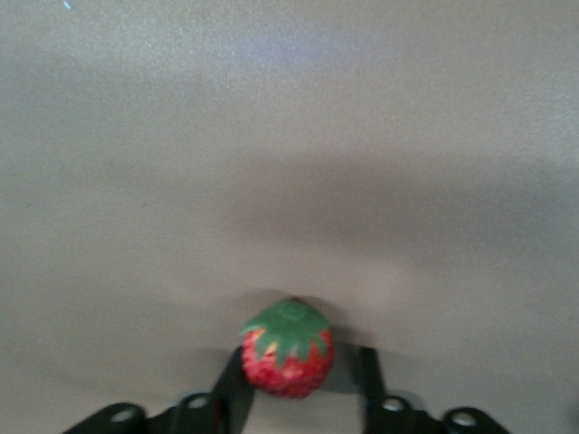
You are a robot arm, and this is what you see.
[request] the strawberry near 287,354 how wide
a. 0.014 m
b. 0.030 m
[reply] b. 0.030 m
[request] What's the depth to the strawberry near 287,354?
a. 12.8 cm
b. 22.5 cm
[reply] a. 12.8 cm
